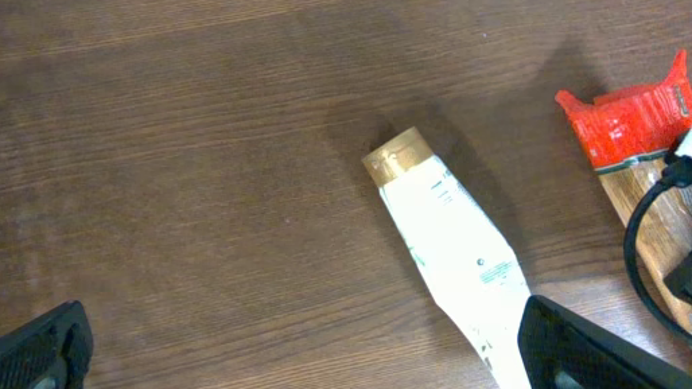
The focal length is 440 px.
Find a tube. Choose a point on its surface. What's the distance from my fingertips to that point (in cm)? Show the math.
Where the fingertips would meet: at (304, 324), depth ≈ 9.5 cm
Tube: at (461, 251), depth ≈ 30.6 cm
Ahead = object depth − fingertip depth = 30.6 − 9.5 = 21.1 cm
Right of the fingertips ≈ 10.8 cm
Down from the fingertips ≈ 2.4 cm
Total distance = √(ahead² + right² + down²) = √(21.1² + 10.8² + 2.4²) = 23.8 cm
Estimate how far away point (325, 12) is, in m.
0.378
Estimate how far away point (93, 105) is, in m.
0.359
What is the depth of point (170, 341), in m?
0.329
